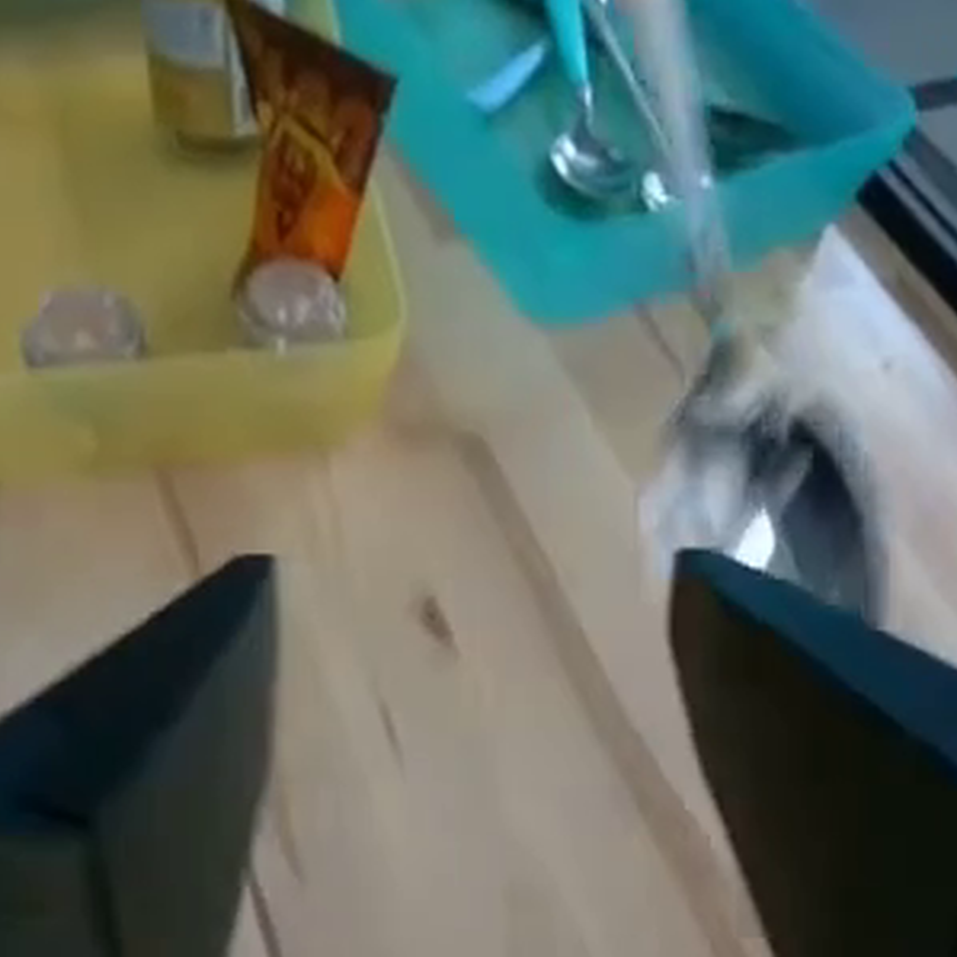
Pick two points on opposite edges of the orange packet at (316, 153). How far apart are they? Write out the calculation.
Physical size ~ 8.1 cm
Endpoints: (309, 29), (323, 268)
Size in the image = sqrt((323 - 309)**2 + (268 - 29)**2) = 239 px
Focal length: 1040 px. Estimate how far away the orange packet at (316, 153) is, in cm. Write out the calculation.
Depth = focal length * physical size / size in the image = 1040 * 8.1 / 239 = 35.2 cm
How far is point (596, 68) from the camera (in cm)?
53.6
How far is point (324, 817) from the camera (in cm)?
31.7
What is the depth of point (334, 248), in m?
0.374
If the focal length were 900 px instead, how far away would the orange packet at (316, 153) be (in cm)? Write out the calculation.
Depth = focal length * physical size / size in the image = 900 * 8.1 / 239 = 30.5 cm
